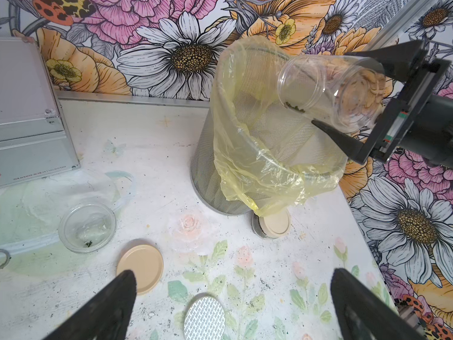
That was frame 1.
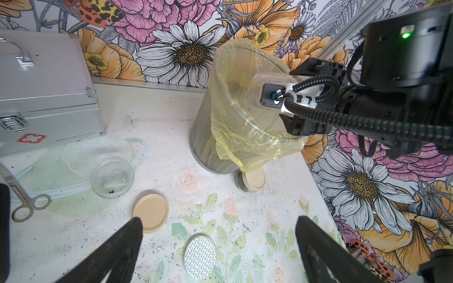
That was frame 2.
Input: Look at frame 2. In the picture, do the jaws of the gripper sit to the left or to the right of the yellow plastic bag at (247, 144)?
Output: Left.
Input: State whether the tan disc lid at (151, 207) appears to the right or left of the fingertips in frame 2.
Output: Left.
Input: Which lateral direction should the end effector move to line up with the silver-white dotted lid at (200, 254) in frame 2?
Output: Left.
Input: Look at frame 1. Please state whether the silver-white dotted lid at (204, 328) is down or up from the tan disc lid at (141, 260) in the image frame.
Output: Down.
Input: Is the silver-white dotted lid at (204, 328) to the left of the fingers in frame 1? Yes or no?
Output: Yes.
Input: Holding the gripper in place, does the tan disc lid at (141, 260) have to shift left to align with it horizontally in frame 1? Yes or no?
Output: No.
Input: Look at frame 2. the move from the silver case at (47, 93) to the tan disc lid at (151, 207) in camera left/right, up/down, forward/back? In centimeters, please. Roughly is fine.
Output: 13cm to the right, 23cm down and 11cm forward.
